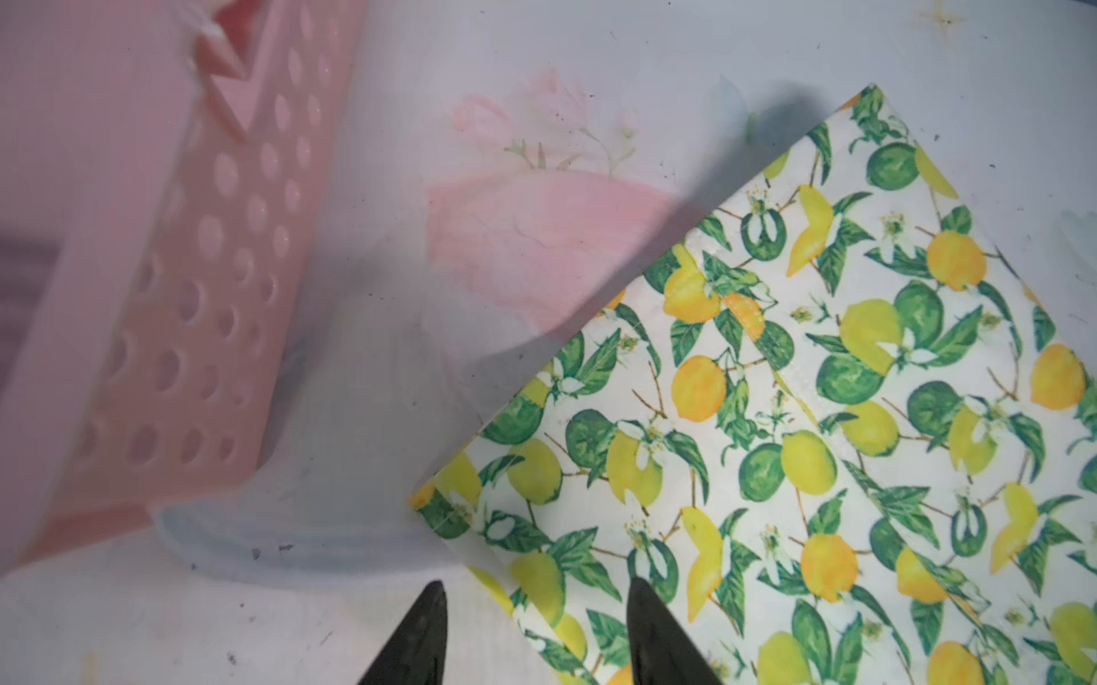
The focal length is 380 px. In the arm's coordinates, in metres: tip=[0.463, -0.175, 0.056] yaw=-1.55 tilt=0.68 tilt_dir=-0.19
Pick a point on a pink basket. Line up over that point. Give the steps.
Pink basket: at (196, 297)
Spot straight below the gripper: (514, 557)
Gap right in the picture ≈ -0.078 m
Gap up in the picture ≈ 0.064 m
Picture right, in the arm's axes = (cos(yaw), sin(yaw)) = (cos(-1.55), sin(-1.55)) = (0.021, -1.000)
Picture up, in the arm's axes = (-sin(yaw), cos(yaw)) = (1.000, 0.021)
Move = gap right × picture right + gap up × picture up = -0.078 × (0.021, -1.000) + 0.064 × (1.000, 0.021) = (0.062, 0.079) m
New position = tip + move = (0.463, -0.175) + (0.062, 0.079) = (0.525, -0.096) m
Length of the move = √(0.062² + 0.079²) = 0.100 m
Lined up already (within 0.02 m)? 0.100 ≥ 0.02, so no
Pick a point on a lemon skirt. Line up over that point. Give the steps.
Lemon skirt: at (832, 415)
Spot straight below the gripper: (514, 557)
Gap right in the picture ≈ 0.128 m
Gap up in the picture ≈ 0.044 m
Picture right, in the arm's axes = (cos(yaw), sin(yaw)) = (cos(-1.55), sin(-1.55)) = (0.021, -1.000)
Picture up, in the arm's axes = (-sin(yaw), cos(yaw)) = (1.000, 0.021)
Move = gap right × picture right + gap up × picture up = 0.128 × (0.021, -1.000) + 0.044 × (1.000, 0.021) = (0.047, -0.127) m
New position = tip + move = (0.463, -0.175) + (0.047, -0.127) = (0.510, -0.302) m
Length of the move = √(0.047² + (-0.127)²) = 0.135 m
Lined up already (within 0.02 m)? 0.135 ≥ 0.02, so no
